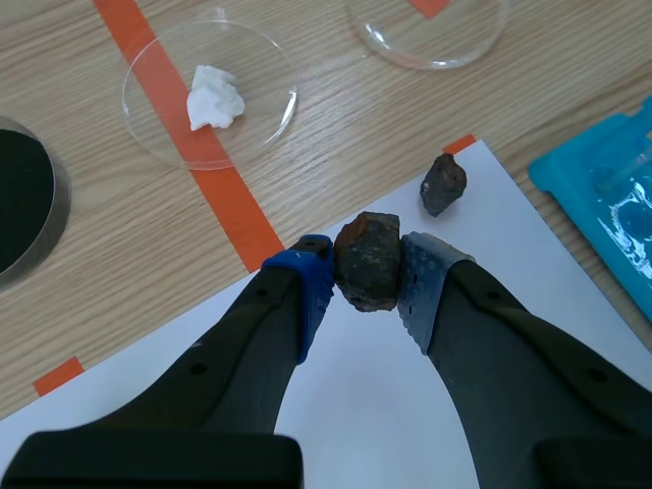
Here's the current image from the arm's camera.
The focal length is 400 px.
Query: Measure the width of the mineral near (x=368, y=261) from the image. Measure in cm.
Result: 2.0
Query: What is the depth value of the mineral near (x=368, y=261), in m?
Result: 0.117
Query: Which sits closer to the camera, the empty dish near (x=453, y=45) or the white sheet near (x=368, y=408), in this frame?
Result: white sheet
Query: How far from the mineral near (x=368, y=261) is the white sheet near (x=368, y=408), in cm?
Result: 8.5
